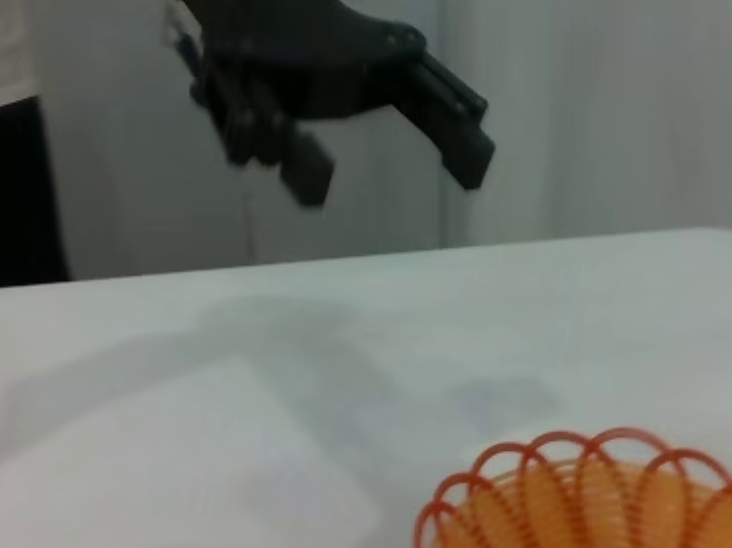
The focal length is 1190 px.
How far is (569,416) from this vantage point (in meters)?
0.624

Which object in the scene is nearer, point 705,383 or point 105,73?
point 705,383

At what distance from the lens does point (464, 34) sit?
1695 millimetres

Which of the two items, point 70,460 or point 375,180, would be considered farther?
point 375,180

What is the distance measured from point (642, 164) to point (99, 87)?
3.059ft

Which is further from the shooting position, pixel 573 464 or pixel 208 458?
pixel 208 458

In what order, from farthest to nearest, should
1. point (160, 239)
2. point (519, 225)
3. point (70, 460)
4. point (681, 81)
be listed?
point (160, 239) > point (519, 225) > point (681, 81) > point (70, 460)

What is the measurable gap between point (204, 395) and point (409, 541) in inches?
6.74

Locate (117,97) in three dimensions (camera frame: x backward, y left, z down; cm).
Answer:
(-179.2, 37.0, -26.4)

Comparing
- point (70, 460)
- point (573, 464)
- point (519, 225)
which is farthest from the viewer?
point (519, 225)

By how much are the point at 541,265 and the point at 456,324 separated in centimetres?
12.3

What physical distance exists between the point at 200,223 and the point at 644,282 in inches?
46.20

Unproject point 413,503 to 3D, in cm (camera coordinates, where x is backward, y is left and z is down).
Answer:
(-54.4, -2.2, 10.4)

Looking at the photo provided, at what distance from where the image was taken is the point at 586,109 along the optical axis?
1.274 meters

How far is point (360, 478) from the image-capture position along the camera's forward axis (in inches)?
22.27

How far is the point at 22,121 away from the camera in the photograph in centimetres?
134.6

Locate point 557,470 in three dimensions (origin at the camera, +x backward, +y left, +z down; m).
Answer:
(-0.485, -0.078, 0.080)

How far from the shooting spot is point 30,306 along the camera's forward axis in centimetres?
75.4

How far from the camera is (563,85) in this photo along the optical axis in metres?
1.333

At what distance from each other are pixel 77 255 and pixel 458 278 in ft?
3.872

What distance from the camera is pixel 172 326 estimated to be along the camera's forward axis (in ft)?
2.382

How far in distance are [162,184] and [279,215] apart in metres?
0.188

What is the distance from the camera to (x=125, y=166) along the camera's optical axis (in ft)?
6.010
